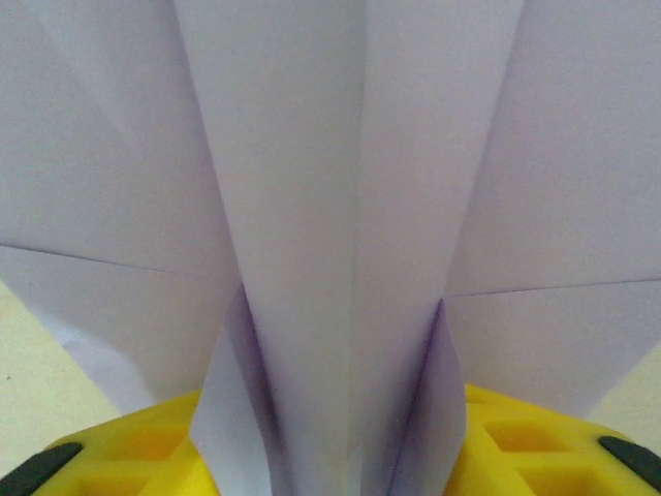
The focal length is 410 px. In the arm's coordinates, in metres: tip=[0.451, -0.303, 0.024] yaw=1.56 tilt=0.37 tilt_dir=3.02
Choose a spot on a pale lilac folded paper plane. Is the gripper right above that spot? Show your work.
Pale lilac folded paper plane: pixel (351, 207)
Spot straight below the gripper: (337, 398)
Offset right in the image ≈ 0.003 m
Offset up in the image ≈ 0.044 m
Image right, in the arm's axes = (cos(yaw), sin(yaw)) = (cos(1.56), sin(1.56)) = (0.011, 1.000)
Image up, in the arm's axes = (-sin(yaw), cos(yaw)) = (-1.000, 0.011)
Move = offset right · image right + offset up · image up = 0.003 · (0.011, 1.000) + 0.044 · (-1.000, 0.011) = (-0.044, 0.003) m
Goal = tip + move = (0.451, -0.303) + (-0.044, 0.003) = (0.407, -0.300) m
Distance to move = √((-0.044)² + 0.003²) = 0.044 m
Lined up (within 0.02 m)? 0.044 ≥ 0.02, so no
